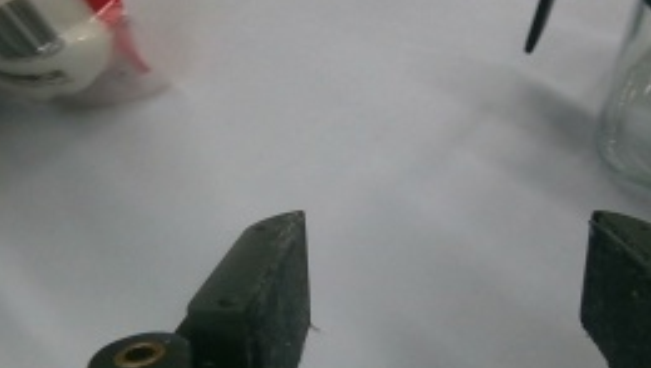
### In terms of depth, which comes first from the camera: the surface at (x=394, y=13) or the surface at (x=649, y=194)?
For the surface at (x=394, y=13) versus the surface at (x=649, y=194), closer to the camera is the surface at (x=649, y=194).

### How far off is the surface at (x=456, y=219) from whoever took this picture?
In camera coordinates, the surface at (x=456, y=219) has a depth of 18.1 centimeters.

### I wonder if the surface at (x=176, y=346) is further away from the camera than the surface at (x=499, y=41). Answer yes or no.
no

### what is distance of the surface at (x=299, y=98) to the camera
In this image, the depth of the surface at (x=299, y=98) is roughly 23.2 centimeters.

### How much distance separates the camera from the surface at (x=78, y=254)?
From where the picture was taken, the surface at (x=78, y=254) is about 20.8 centimeters away.

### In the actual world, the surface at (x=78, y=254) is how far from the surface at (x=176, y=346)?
Going straight from the surface at (x=78, y=254) to the surface at (x=176, y=346) covers 15.5 centimeters.

